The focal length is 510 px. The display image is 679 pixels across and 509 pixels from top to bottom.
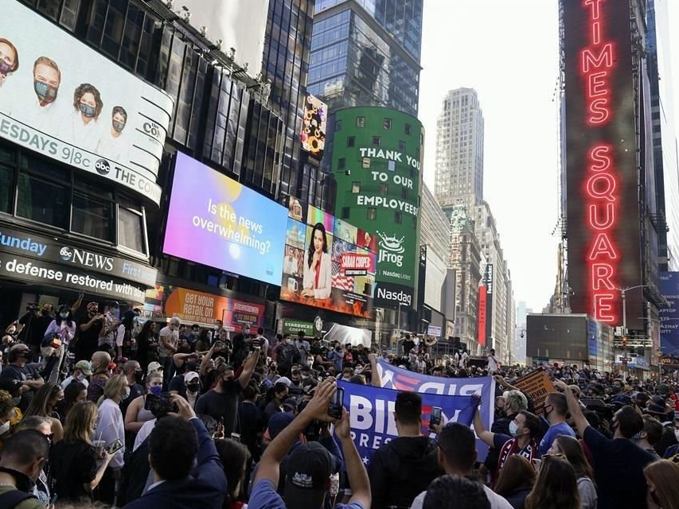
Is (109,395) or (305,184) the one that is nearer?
(109,395)

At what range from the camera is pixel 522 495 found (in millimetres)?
3974

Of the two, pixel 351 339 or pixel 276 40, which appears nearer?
pixel 351 339

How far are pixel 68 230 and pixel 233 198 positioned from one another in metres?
14.2

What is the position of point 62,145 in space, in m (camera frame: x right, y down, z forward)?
(-11.43, -4.48, 20.85)

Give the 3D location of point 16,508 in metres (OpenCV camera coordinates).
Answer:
(-1.68, 1.33, 2.63)

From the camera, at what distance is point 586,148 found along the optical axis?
7678 cm

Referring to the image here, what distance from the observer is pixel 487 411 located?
772cm

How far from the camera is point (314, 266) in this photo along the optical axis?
48275mm

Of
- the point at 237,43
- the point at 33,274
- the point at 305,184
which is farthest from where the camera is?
the point at 305,184

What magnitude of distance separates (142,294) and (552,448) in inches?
932

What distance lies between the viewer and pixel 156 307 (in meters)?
31.3

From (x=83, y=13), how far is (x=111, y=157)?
24.9 ft

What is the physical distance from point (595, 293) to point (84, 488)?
7901cm

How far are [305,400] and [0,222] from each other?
53.3 feet

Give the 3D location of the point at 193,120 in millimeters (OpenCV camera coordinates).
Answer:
(-9913, -9070, 34194)

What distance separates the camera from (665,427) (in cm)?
864

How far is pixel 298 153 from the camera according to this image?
56.8 meters

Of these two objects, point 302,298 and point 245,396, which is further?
point 302,298

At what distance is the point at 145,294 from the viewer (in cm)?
2911

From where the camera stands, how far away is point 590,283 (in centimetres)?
7403

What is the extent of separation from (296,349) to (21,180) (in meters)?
12.5

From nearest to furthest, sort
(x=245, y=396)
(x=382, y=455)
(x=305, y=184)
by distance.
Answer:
(x=382, y=455) < (x=245, y=396) < (x=305, y=184)
